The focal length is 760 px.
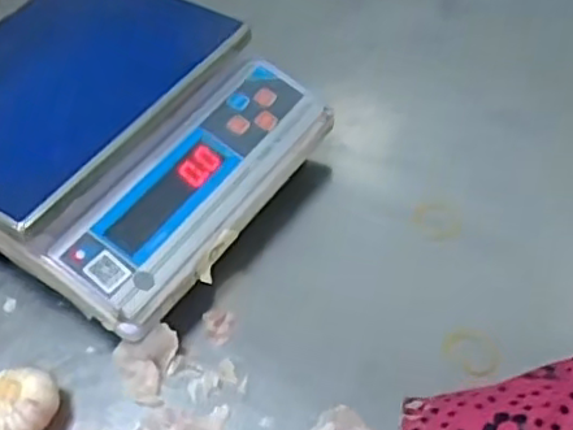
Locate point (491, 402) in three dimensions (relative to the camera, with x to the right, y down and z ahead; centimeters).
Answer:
(11.3, 10.3, 42.2)

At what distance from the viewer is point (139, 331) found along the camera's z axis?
1.865ft

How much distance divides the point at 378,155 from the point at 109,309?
33.0 cm

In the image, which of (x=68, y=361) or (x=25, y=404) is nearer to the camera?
(x=25, y=404)

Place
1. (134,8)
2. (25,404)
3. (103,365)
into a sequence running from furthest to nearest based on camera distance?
(134,8), (103,365), (25,404)

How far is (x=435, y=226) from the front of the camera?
2.721 ft

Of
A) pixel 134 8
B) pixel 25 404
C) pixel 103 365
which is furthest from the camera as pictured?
pixel 134 8

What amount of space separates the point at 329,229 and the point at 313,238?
0.019m

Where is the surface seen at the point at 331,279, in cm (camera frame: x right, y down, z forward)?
(5.0, 7.1, 84.2)

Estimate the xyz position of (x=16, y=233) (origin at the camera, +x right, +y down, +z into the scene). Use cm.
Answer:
(-20.1, 1.3, 56.8)

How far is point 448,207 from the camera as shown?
0.815 m

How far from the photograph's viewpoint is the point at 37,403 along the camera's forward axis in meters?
0.547

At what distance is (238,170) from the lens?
654mm

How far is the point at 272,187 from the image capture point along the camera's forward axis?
25.71 inches

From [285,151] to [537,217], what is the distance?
1.021 ft

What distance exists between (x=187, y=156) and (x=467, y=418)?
1.103 ft

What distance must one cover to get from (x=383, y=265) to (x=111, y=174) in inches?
14.17

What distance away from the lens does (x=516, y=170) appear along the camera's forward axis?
2.598 ft

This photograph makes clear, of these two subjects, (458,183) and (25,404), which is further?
(458,183)

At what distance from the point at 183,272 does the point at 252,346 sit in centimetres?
26.2

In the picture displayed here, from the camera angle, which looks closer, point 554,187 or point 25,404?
point 25,404

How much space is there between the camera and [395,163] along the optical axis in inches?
30.54

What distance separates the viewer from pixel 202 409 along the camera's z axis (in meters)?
0.575
